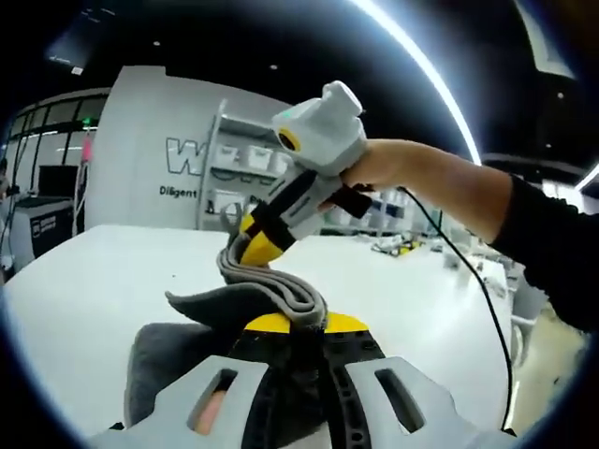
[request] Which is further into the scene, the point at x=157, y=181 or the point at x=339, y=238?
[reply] the point at x=157, y=181
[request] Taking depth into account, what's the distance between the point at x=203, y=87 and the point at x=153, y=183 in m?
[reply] 1.53 m
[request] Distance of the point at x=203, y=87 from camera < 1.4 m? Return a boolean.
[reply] false
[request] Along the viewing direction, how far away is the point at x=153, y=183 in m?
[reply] 1.98 m
